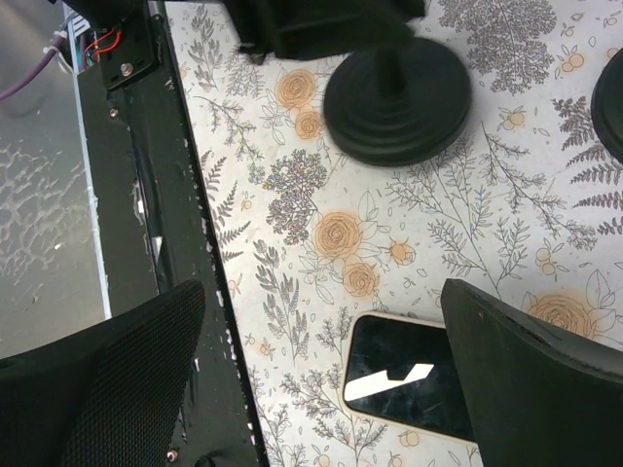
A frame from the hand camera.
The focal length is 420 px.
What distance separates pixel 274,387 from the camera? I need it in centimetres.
33.8 centimetres
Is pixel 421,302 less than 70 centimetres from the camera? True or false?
true
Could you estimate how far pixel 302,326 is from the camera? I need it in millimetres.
340 millimetres
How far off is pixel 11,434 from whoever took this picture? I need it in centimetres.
6.1 centimetres
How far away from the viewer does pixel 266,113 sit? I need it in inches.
15.7 inches
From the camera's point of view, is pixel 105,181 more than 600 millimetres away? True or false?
false
